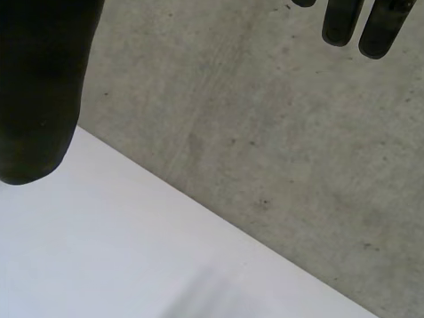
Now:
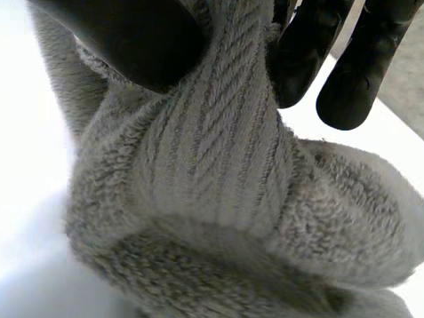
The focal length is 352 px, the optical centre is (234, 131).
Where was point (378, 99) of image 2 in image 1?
[224, 220]
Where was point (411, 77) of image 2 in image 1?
[244, 196]
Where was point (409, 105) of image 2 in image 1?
[250, 219]
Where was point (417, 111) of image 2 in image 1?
[258, 224]
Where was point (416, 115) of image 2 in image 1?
[258, 227]
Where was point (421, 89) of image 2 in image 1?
[255, 204]
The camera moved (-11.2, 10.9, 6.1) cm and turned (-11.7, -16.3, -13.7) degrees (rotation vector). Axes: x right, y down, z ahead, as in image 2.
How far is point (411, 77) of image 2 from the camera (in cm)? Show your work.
Same point in image 1: (244, 196)
Lens distortion: small
Corrected for the turn = (244, 196) rotated by (11.7, 16.3, 13.7) degrees = (338, 138)
Parallax in x = 338 - 411 = -73 px
Pixels from centre = 338 - 234 = 104 px
Depth = (focal length · move right - pixels from centre · move ahead) / parallax = (352 · (-11.2) - 104 · 6.1) / (-73) = (-3942.4 - 634.4) / (-73) = -4576.8 / (-73) = 62.7 cm
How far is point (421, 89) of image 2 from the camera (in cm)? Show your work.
Same point in image 1: (255, 204)
Lens distortion: small
Corrected for the turn = (255, 204) rotated by (11.7, 16.3, 13.7) degrees = (347, 148)
Parallax in x = 347 - 421 = -74 px
Pixels from centre = 347 - 234 = 113 px
Depth = (focal length · move right - pixels from centre · move ahead) / parallax = (352 · (-11.2) - 113 · 6.1) / (-74) = (-3942.4 - 689.3) / (-74) = -4631.7 / (-74) = 62.6 cm
